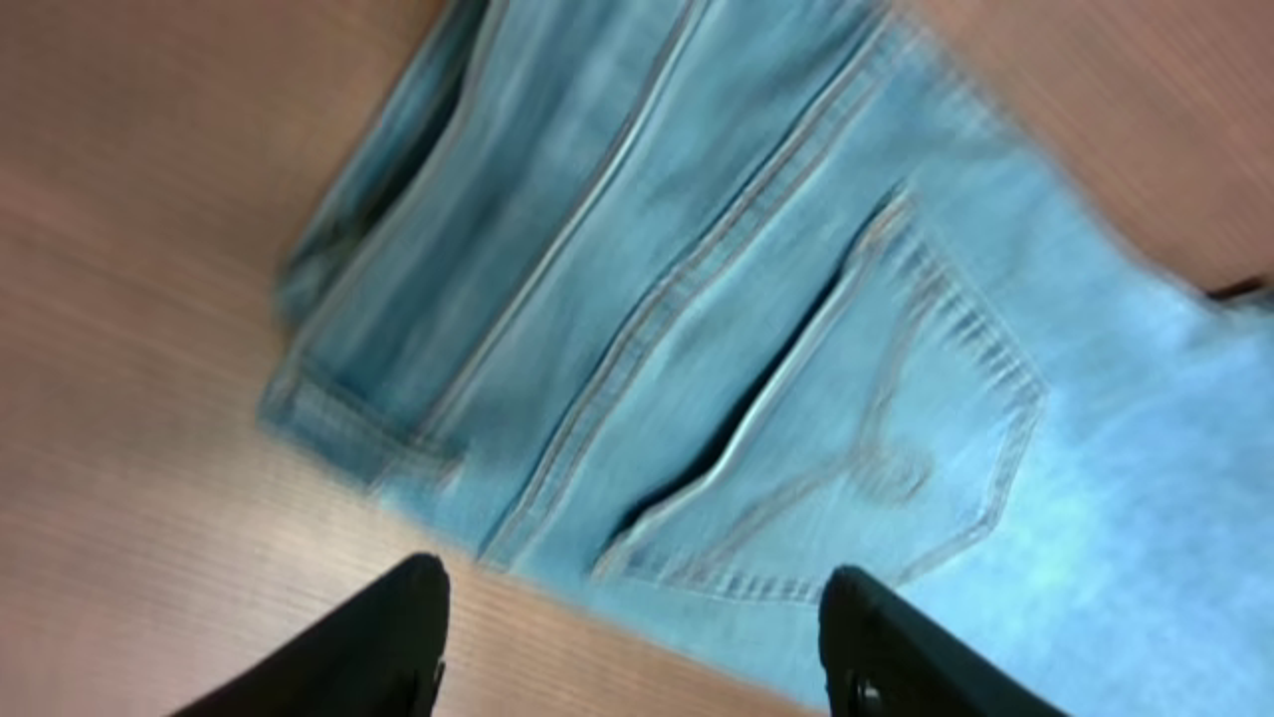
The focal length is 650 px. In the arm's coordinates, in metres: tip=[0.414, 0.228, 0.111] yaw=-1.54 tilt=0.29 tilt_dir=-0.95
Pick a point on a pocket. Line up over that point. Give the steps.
Pocket: at (860, 475)
Spot straight below the gripper: (545, 359)
Offset right in the image ~ 0.119 m
Offset up in the image ~ -0.055 m
Image right, in the arm's axes = (cos(yaw), sin(yaw)) = (cos(-1.54), sin(-1.54)) = (0.031, -1.000)
Image up, in the arm's axes = (-sin(yaw), cos(yaw)) = (1.000, 0.031)
Move = offset right * image right + offset up * image up = 0.119 * (0.031, -1.000) + (-0.055) * (1.000, 0.031) = (-0.051, -0.121) m
Goal = tip + move = (0.414, 0.228) + (-0.051, -0.121) = (0.363, 0.107) m
Length of the move = sqrt((-0.051)**2 + (-0.121)**2) = 0.131 m
Lined up already (within 0.02 m)? 0.131 >= 0.02, so no
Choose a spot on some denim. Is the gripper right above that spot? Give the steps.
Denim: at (741, 337)
Spot straight below the gripper: (545, 359)
Offset right in the image ~ 0.066 m
Offset up in the image ~ 0.003 m
Image right, in the arm's axes = (cos(yaw), sin(yaw)) = (cos(-1.54), sin(-1.54)) = (0.031, -1.000)
Image up, in the arm's axes = (-sin(yaw), cos(yaw)) = (1.000, 0.031)
Move = offset right * image right + offset up * image up = 0.066 * (0.031, -1.000) + 0.003 * (1.000, 0.031) = (0.005, -0.066) m
Goal = tip + move = (0.414, 0.228) + (0.005, -0.066) = (0.419, 0.162) m
Length of the move = sqrt(0.005**2 + (-0.066)**2) = 0.066 m
Lined up (within 0.02 m)? 0.066 >= 0.02, so no
